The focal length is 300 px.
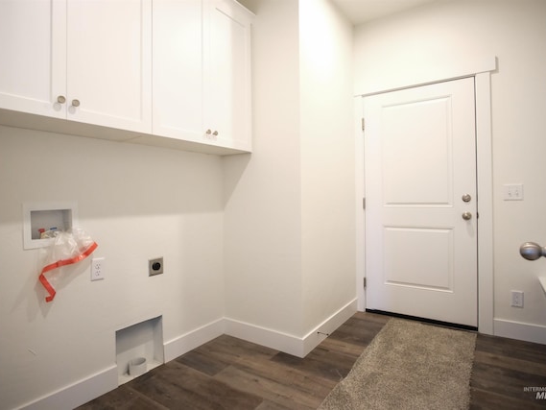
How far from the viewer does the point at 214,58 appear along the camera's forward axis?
6.54ft

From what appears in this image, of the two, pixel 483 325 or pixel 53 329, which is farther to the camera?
pixel 483 325

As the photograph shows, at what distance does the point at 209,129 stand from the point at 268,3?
1.08m

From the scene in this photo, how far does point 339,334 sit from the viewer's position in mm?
2425

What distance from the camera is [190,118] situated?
1.84 metres

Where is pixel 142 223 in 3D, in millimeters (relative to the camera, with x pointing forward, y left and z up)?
(1891, 825, -115)

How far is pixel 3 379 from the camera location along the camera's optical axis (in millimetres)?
1323

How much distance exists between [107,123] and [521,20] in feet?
9.54

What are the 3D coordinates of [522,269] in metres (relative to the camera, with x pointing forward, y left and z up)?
(2.31, -1.84, -0.47)

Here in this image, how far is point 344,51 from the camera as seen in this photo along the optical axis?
2.76 m

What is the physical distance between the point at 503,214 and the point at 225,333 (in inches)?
92.1

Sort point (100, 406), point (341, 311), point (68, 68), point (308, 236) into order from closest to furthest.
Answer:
point (68, 68), point (100, 406), point (308, 236), point (341, 311)

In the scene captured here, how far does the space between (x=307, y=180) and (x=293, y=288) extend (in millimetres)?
768

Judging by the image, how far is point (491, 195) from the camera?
2.40 m

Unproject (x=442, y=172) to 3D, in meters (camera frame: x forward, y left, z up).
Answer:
(2.57, -1.40, 0.27)

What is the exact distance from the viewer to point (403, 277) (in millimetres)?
2756

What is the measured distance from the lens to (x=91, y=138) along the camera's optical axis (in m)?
1.66

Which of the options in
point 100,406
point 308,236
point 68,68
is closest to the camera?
point 68,68

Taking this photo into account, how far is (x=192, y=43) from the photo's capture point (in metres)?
1.84

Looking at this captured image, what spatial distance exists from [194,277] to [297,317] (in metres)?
0.80

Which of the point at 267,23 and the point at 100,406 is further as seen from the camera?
the point at 267,23

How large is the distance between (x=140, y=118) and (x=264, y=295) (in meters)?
1.46

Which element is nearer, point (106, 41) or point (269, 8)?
point (106, 41)
